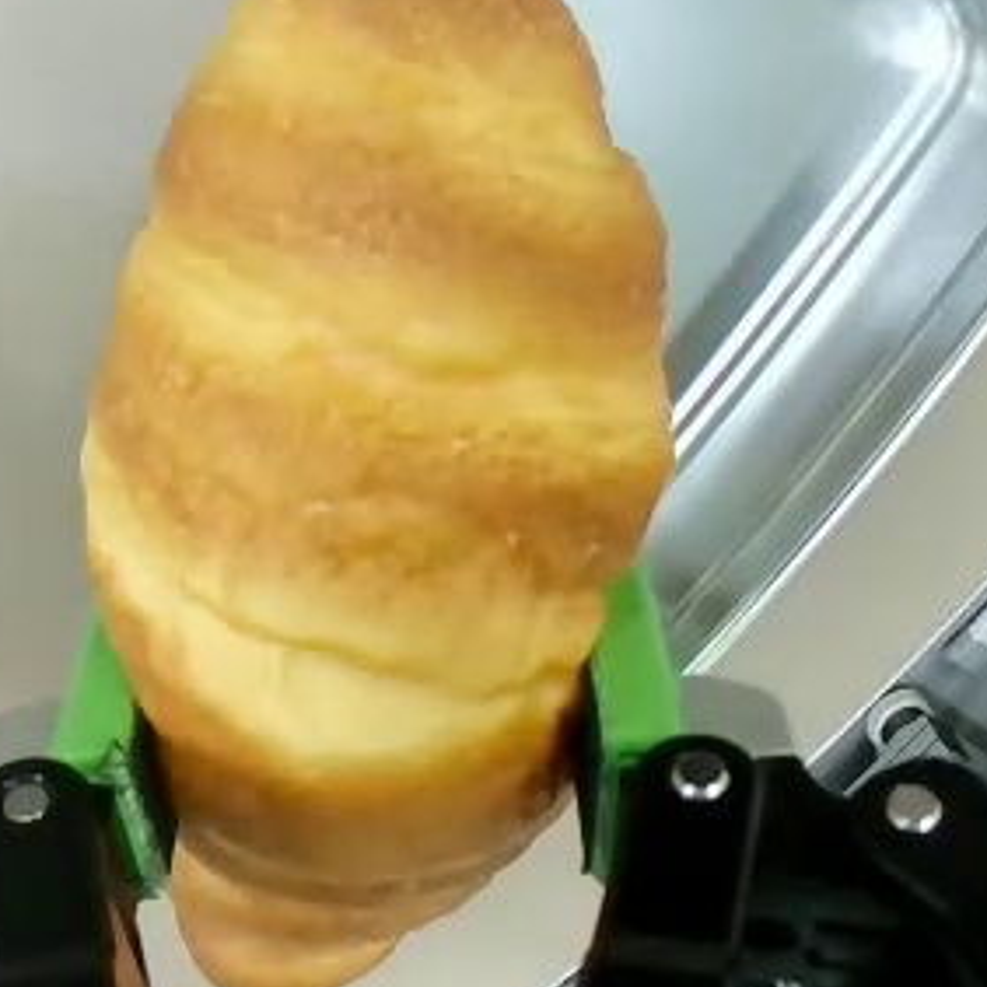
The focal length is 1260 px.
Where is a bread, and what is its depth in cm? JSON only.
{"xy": [383, 460], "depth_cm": 10.5}
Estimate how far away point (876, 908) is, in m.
0.088
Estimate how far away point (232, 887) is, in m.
0.133
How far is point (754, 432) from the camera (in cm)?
27.2
